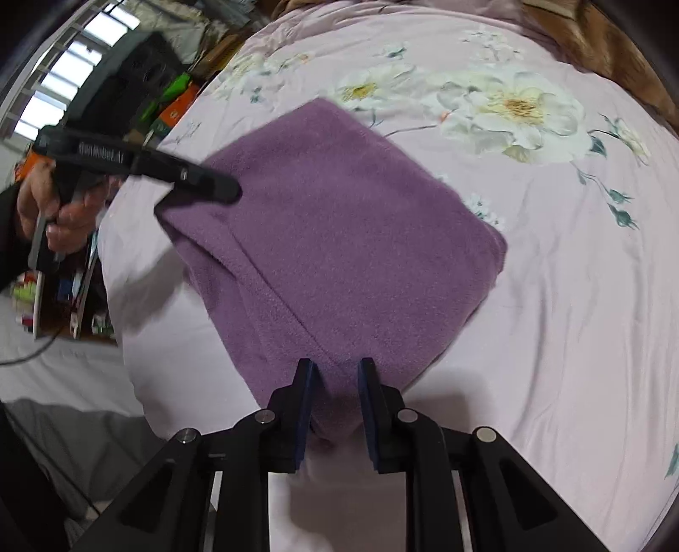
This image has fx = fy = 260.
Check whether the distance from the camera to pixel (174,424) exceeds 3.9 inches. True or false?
True

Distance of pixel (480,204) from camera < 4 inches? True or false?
False

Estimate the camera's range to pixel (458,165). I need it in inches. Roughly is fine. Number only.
8

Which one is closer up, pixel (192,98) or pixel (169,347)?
pixel (169,347)

